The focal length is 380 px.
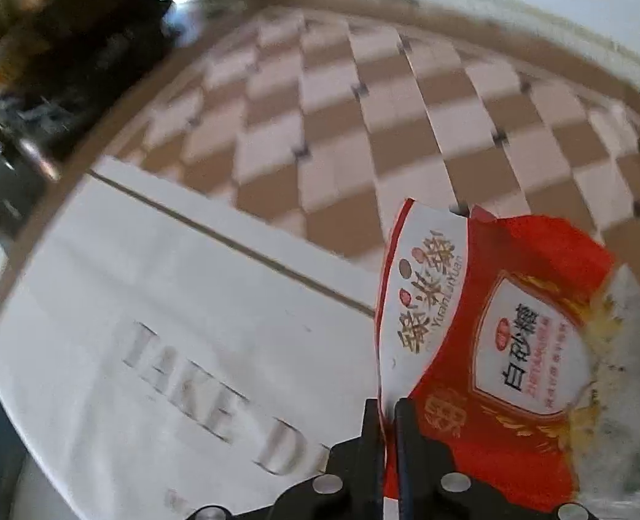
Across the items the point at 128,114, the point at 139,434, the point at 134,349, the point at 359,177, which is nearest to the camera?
the point at 139,434

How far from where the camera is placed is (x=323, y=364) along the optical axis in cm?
18.5

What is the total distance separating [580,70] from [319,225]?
30.9 cm

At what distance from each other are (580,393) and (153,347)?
240 millimetres

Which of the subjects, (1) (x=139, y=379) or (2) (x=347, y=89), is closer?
(1) (x=139, y=379)

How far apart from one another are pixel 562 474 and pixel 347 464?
0.122 metres

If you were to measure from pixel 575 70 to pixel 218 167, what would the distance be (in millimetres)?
343

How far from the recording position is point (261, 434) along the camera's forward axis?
0.173m

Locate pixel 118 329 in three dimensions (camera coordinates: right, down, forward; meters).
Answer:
(-0.135, 0.040, 0.218)

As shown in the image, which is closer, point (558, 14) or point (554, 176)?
point (554, 176)

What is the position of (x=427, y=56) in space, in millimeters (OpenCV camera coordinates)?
(91, -196, 304)

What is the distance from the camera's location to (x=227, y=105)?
0.306m

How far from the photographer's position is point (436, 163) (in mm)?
239

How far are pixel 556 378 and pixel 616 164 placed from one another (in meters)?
0.199

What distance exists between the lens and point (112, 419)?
19.1 cm

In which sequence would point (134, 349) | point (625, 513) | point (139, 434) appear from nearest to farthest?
point (625, 513), point (139, 434), point (134, 349)

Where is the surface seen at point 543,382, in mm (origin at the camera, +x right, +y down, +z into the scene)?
(101, 55, 141)

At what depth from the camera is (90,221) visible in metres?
0.272

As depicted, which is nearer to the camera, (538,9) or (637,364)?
(637,364)

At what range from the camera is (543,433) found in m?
0.132

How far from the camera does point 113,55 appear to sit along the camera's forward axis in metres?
0.340

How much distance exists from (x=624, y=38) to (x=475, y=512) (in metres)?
0.411

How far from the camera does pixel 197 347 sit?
0.202 m
